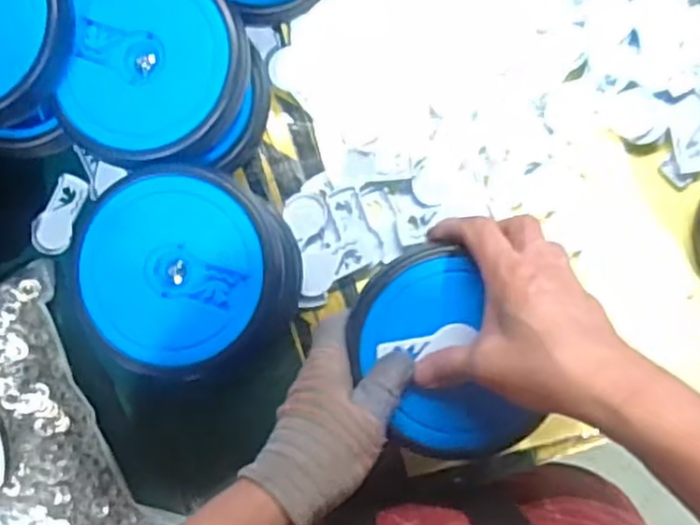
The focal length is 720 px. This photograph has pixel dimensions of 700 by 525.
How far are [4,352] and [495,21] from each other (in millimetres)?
453

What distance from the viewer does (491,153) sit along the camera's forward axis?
0.570 metres

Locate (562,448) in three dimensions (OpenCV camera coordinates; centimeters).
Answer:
(15.7, 13.9, 54.9)

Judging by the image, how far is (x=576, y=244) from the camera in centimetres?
57.6

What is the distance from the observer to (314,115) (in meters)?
0.580

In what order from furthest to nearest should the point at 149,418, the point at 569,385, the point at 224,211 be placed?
the point at 149,418
the point at 224,211
the point at 569,385

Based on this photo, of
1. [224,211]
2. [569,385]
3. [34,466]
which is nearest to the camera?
[569,385]

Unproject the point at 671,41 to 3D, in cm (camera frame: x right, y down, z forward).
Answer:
(24.1, -16.6, 58.0)

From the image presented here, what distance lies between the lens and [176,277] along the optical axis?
0.457m

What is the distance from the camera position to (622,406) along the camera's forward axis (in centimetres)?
34.9

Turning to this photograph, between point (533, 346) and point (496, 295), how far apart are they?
40 mm

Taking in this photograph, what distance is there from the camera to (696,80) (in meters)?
0.577

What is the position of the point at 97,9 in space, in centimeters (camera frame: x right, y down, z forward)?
(-16.1, -16.1, 45.8)

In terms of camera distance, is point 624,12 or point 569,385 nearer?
point 569,385

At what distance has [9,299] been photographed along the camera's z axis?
530 millimetres

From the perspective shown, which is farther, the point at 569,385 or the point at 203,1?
the point at 203,1

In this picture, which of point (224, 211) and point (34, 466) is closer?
point (224, 211)

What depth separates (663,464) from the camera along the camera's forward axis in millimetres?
342

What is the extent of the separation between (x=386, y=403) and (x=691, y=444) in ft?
0.511

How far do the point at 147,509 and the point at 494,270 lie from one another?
0.319 metres

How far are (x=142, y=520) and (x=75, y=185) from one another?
0.268 metres

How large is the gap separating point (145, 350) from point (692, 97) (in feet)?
1.452

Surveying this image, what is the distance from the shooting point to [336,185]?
0.572 m
